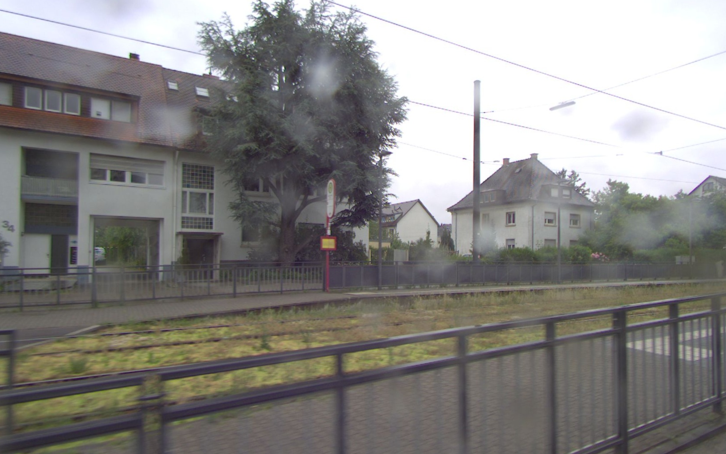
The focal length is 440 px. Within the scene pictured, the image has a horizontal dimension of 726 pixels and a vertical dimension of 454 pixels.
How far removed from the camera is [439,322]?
9.18m

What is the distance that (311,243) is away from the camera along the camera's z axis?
85.2 feet

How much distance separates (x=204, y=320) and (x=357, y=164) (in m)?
15.9

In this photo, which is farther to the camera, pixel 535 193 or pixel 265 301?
pixel 535 193

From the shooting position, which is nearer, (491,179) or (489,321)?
(489,321)

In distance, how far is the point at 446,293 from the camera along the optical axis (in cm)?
1329

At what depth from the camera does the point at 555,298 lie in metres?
14.1

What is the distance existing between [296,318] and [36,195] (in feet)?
55.2

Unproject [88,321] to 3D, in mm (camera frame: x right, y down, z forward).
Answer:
(-5385, 1780, 8452)

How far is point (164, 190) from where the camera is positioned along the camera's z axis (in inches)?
871

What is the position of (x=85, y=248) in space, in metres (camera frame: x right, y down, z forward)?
(-12.96, 0.96, 20.30)

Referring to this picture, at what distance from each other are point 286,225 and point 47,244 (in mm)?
11348

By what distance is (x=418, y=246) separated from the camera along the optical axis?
1136 inches

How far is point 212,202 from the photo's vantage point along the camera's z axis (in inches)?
921

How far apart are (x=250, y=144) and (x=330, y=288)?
6927 millimetres

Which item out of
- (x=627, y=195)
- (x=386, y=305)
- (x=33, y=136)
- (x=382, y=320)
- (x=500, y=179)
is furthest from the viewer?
(x=500, y=179)

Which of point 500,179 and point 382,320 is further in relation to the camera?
point 500,179

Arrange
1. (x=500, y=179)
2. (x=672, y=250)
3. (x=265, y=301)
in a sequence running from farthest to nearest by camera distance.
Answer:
(x=500, y=179) → (x=672, y=250) → (x=265, y=301)

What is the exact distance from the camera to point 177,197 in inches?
887

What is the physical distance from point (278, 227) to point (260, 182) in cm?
268

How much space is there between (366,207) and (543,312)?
12.9 meters

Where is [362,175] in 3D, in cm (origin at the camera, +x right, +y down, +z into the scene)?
(-2, -232, 2054)

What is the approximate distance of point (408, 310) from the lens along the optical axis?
1080cm
